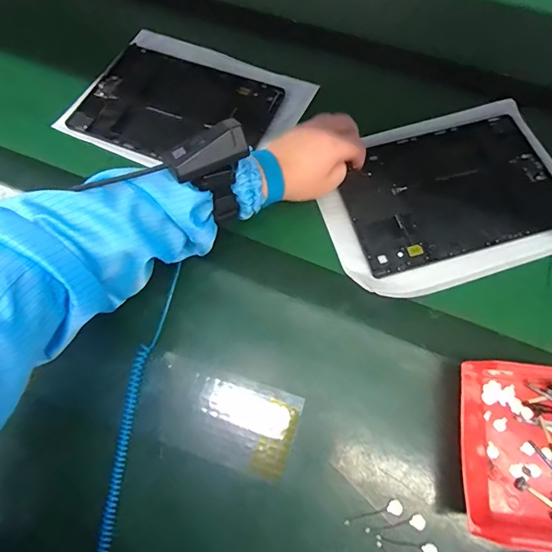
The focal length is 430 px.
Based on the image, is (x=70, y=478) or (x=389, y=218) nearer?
(x=70, y=478)

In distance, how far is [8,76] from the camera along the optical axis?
55.9 centimetres

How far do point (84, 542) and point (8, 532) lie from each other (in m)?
0.061

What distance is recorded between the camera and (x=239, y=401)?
1.345 feet

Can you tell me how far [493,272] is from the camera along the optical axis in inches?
17.19

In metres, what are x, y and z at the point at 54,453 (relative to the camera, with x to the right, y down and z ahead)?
(-0.192, 0.151, 0.405)

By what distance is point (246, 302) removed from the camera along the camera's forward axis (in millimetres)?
429

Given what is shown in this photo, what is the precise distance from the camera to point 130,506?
0.383m

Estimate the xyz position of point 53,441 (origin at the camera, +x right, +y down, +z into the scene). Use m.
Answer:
(-0.196, 0.143, 0.409)

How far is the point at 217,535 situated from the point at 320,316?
0.638 ft

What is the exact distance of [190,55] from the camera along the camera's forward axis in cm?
55.6

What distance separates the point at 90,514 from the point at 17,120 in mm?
493

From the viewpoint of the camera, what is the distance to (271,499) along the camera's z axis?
38.1 centimetres

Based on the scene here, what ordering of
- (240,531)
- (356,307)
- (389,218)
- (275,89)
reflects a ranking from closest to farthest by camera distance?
(240,531)
(356,307)
(389,218)
(275,89)

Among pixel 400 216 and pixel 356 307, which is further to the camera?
pixel 400 216

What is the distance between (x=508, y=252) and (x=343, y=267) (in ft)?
0.571

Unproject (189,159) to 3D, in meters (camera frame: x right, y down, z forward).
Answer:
(-0.071, -0.098, 0.346)

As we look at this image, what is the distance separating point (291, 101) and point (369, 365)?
333mm

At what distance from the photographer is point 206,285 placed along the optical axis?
429 mm

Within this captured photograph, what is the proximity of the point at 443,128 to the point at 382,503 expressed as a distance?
398 mm

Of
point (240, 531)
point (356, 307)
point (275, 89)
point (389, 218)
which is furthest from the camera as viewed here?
point (275, 89)

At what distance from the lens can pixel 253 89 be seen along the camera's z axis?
53.0 centimetres
